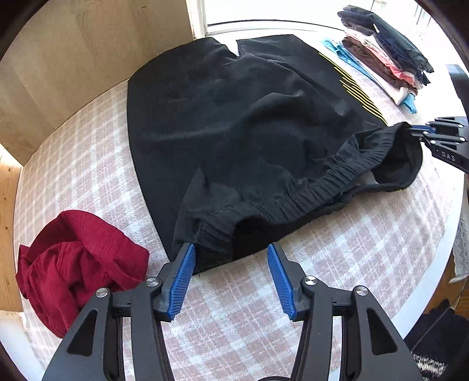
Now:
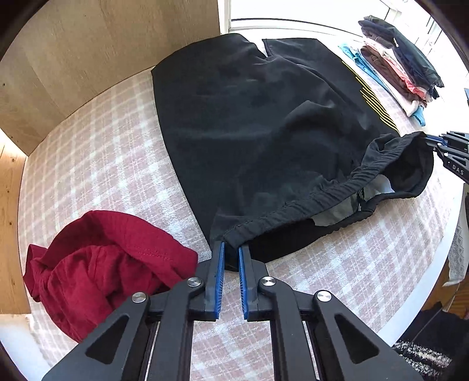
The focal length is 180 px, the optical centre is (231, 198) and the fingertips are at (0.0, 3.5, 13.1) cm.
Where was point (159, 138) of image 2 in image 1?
[127, 144]
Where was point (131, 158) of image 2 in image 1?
[103, 164]
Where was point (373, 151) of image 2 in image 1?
[351, 147]
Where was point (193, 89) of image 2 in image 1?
[162, 95]
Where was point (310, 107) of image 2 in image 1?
[275, 97]
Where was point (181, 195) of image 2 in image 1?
[140, 196]
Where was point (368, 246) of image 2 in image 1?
[349, 246]
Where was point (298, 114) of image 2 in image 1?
[259, 106]
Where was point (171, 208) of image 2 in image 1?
[132, 208]
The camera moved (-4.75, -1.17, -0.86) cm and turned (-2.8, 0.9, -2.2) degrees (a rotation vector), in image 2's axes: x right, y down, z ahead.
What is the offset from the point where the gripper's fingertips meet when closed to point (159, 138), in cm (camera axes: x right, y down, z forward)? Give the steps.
In image 1: (127, 144)
Lens distortion: too large to triangulate
Depth ≈ 20.5 cm
Right of the camera ≈ -9.1 cm
Down from the camera ≈ -7.6 cm
From the fingertips = (right, down, depth) - fingertips = (-9.1, -7.6, 20.5) - (0.0, 3.5, 13.1) = (-9.1, -11.1, 7.4) cm
Between the fingers? no
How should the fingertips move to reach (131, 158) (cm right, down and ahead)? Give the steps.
In image 1: (103, 164)
Lens distortion: too large to triangulate
Depth ≈ 19.8 cm
Right of the camera ≈ -12.7 cm
Down from the camera ≈ -5.1 cm
From the fingertips = (right, down, depth) - fingertips = (-12.7, -5.1, 19.8) - (0.0, 3.5, 13.1) = (-12.7, -8.6, 6.7) cm
Between the fingers? no
